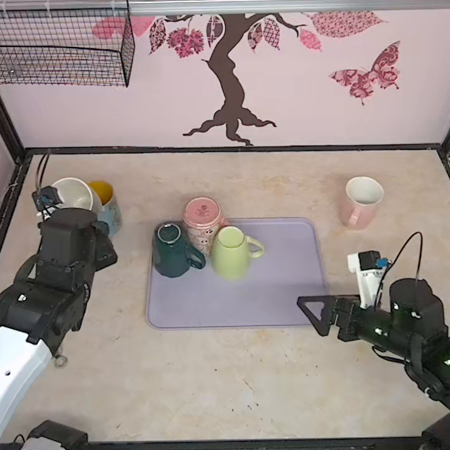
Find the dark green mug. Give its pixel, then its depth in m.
(174, 255), 0.944 m
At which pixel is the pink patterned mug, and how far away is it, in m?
(358, 206), 0.987 m
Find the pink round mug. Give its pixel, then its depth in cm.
(204, 218), 96.0 cm
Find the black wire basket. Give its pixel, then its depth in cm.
(40, 36), 96.4 cm
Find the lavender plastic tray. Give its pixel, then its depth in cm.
(290, 266), 100.1 cm
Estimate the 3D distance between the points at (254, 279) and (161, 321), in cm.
21.8
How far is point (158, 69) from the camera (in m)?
1.10
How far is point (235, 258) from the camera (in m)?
0.95
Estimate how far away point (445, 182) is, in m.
1.17
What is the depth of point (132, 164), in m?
1.23
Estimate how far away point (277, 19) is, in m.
1.01
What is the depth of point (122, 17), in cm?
92.8
